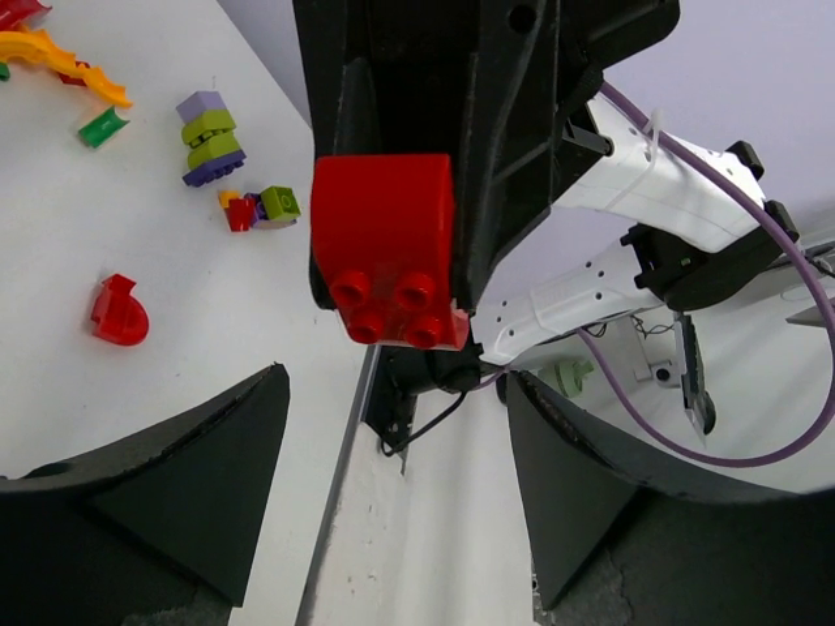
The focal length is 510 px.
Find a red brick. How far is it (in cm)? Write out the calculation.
Location: (389, 254)
Endpoints: (314, 261), (450, 246)
Apparent size = √((450 − 314)² + (261 − 246)²) = 137 px
True size ≈ 3.2 cm
Depth = focal length × true size ÷ apparent size = 510 × 3.2 ÷ 137 = 11.9 cm
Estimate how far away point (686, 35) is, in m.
0.615
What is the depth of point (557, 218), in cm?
81.9
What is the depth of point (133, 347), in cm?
37.3
